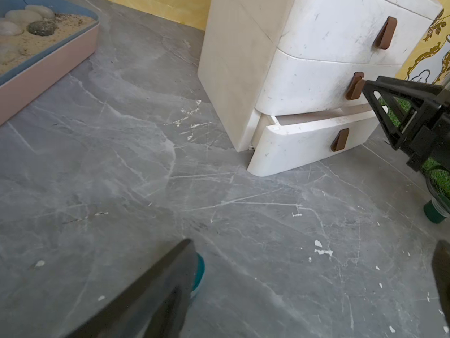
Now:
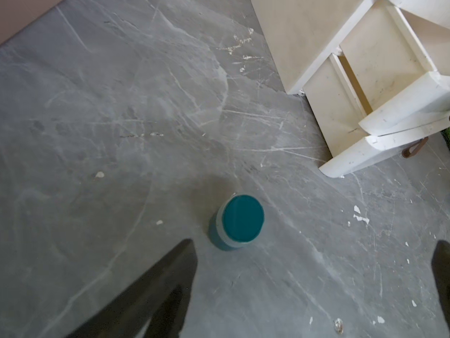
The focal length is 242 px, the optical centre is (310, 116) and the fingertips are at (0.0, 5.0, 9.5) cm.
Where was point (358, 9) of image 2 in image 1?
[270, 67]
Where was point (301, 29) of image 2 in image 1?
[236, 92]
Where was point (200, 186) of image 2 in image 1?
[145, 253]
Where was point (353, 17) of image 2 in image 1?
[269, 74]
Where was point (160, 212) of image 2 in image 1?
[102, 288]
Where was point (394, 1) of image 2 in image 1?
[294, 54]
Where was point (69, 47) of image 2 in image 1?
[17, 153]
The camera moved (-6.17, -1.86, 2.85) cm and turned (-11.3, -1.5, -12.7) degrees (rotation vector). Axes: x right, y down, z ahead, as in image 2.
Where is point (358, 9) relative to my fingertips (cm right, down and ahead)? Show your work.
Same point in image 1: (270, 67)
Lens distortion: small
With the camera's turn undone = (270, 67) rotated by (11.3, 1.5, 12.7) degrees = (292, 8)
Parallax in x = 292 - 358 = -66 px
Pixels from centre = 292 - 310 = -18 px
Depth = (focal length * move right - pixels from centre * move ahead) / parallax = (242 * (-6.17) - (-18) * 2.85) / (-66) = (-1493.14 - (-51.3)) / (-66) = -1441.84 / (-66) = 21.8 cm
Right of the camera: about 4.3 cm
Down from the camera: about -9.0 cm
Offset = (right, down, depth) - fingertips = (4.3, -9.0, 21.8) - (0.0, 5.0, 9.5) = (4.3, -14.0, 12.3) cm
Would closing now pinch that exact spot? no
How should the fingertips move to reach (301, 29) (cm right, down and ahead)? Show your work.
Same point in image 1: (236, 92)
Lens distortion: small
With the camera's turn undone = (236, 92) rotated by (11.3, 1.5, 12.7) degrees = (252, 27)
Parallax in x = 252 - 301 = -49 px
Pixels from centre = 252 - 310 = -58 px
Depth = (focal length * move right - pixels from centre * move ahead) / parallax = (242 * (-6.17) - (-58) * 2.85) / (-49) = (-1493.14 - (-165.3)) / (-49) = -1327.84 / (-49) = 27.1 cm
Right of the camera: about -1.0 cm
Down from the camera: about -9.1 cm
Offset = (right, down, depth) - fingertips = (-1.0, -9.1, 27.1) - (0.0, 5.0, 9.5) = (-1.0, -14.1, 17.6) cm
Would closing now pinch that exact spot? no
